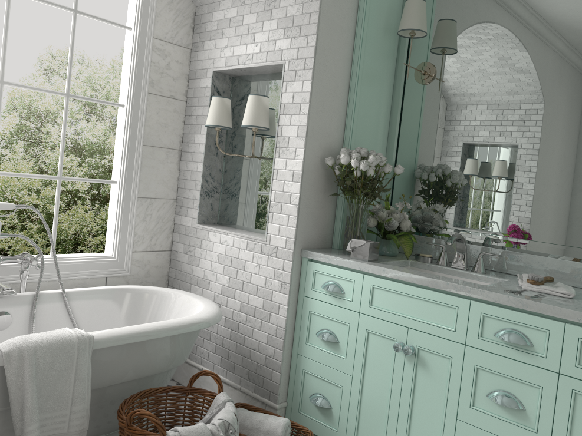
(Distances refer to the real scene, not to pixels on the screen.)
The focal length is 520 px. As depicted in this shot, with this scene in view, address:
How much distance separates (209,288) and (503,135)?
2.13 meters

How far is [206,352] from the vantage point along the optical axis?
11.8ft

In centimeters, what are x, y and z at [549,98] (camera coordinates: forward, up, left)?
(289, 67, -144)

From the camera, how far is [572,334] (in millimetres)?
2154

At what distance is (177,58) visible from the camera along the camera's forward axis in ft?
12.2

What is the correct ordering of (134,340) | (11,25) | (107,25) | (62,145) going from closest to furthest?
(134,340), (62,145), (11,25), (107,25)

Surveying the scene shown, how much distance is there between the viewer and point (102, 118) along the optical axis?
8.69 m

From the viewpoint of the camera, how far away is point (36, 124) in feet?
26.0

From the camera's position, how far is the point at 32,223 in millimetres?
8092

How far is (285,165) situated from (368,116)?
0.68m

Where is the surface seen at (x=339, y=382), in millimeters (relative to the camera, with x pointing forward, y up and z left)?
(2941, -910, -271)

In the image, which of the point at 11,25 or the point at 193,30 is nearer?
the point at 193,30

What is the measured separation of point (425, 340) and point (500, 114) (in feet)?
4.67

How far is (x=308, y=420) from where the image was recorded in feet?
10.1

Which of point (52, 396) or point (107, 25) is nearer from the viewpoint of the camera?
point (52, 396)

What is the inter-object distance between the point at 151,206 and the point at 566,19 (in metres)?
2.85

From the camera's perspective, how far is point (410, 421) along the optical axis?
2.65 meters

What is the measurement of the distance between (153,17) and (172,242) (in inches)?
63.3

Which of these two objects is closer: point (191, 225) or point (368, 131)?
point (368, 131)

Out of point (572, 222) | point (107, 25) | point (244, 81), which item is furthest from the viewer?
point (107, 25)

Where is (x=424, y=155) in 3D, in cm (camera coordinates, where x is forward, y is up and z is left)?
(340, 41, -87)

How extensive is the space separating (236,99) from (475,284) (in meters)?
2.11

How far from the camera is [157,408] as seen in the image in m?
2.55
